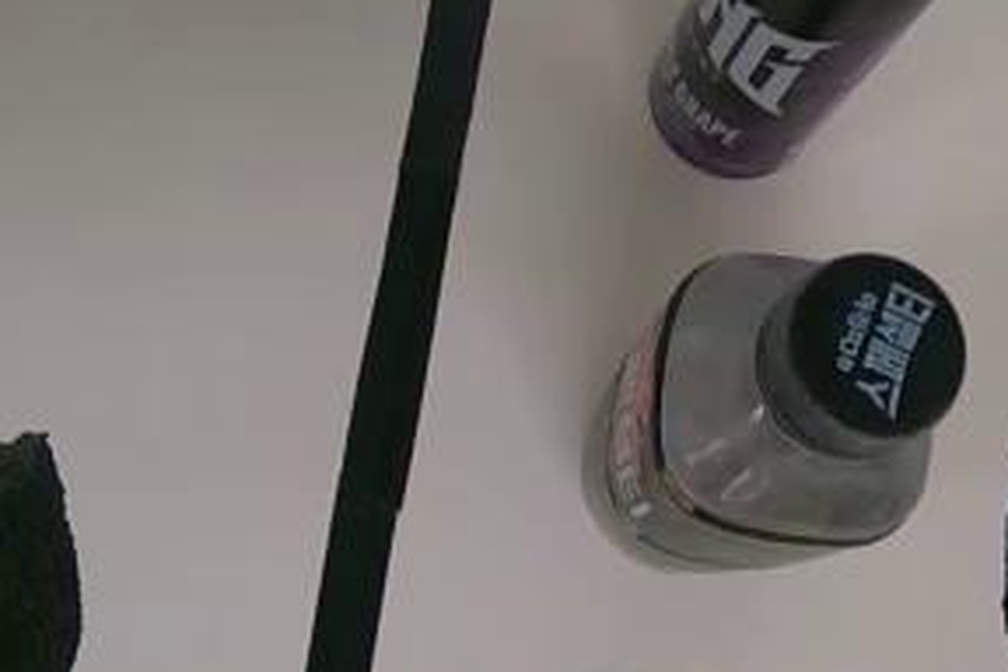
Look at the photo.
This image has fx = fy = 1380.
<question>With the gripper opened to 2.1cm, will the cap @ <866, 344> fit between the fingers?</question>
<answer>no</answer>
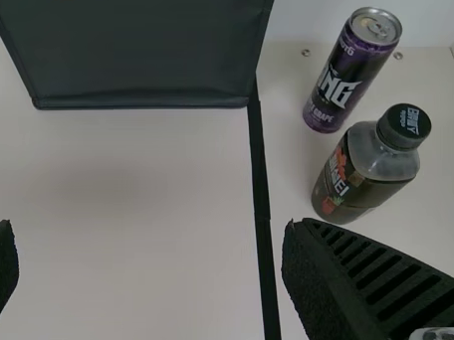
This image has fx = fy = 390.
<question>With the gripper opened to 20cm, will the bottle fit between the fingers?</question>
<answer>yes</answer>
